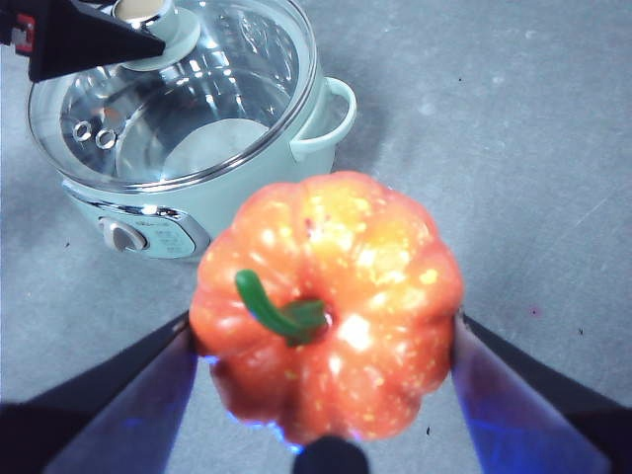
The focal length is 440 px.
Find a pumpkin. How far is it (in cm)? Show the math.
Position in the image: (330, 306)
Edge pixels: (191, 319), (461, 296)
Span in pixels = sqrt((461 - 191)^2 + (319 - 296)^2) = 271 px
Actual span: about 6.6 cm
Distance from the camera = focal length * actual span / span in pixels = 440 * 6.6 / 271 = 10.7 cm
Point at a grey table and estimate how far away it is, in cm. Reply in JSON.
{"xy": [513, 128], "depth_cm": 47.2}
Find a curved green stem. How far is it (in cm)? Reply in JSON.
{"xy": [272, 308], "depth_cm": 9.9}
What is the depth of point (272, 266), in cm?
10.9
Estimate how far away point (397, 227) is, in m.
0.11
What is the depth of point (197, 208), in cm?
33.3
